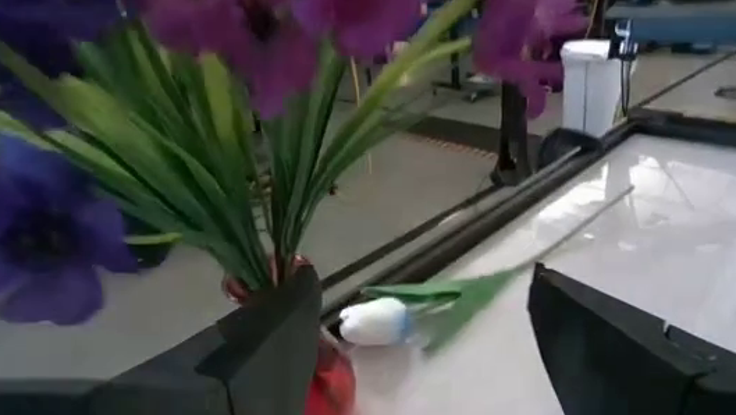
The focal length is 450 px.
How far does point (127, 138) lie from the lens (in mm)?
128

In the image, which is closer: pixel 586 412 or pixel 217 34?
pixel 586 412

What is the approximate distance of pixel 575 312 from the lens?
0.082 metres

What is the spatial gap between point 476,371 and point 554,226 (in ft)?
0.680

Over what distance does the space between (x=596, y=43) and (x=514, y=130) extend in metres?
0.939

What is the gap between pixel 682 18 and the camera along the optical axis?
825 mm

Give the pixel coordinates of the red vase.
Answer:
[320,392]

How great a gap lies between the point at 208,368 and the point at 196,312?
1.898 metres

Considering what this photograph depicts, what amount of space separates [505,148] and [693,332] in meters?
2.348

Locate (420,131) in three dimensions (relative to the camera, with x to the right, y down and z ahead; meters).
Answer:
(0.411, -0.583, 3.461)

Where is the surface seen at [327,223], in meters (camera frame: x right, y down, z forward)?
(-0.204, 0.082, 2.334)

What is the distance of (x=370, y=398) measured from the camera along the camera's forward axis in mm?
279

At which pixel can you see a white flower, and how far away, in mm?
(376,322), 299 mm

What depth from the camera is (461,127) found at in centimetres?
345.3

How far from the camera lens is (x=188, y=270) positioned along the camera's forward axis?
2088 millimetres

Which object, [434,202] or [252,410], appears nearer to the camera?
[252,410]

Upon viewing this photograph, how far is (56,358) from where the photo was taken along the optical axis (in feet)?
5.431

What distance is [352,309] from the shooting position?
0.310 m

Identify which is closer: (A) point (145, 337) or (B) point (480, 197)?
(A) point (145, 337)
